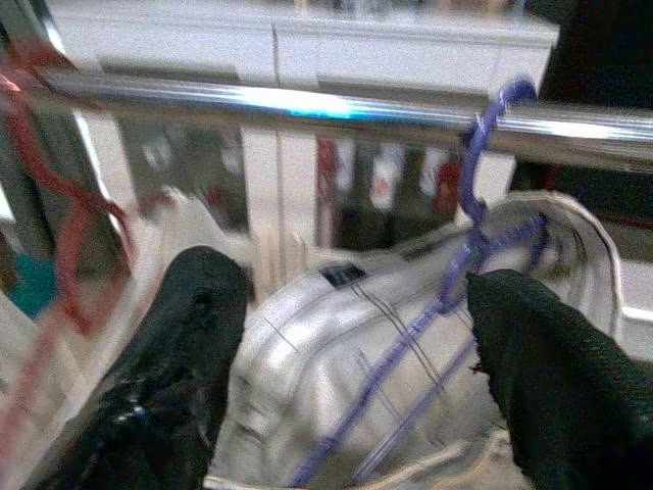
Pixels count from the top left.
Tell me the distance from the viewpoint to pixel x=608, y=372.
approximately 2.4 inches

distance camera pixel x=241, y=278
approximately 3.8 inches

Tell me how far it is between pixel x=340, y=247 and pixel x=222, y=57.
approximately 15.7 inches

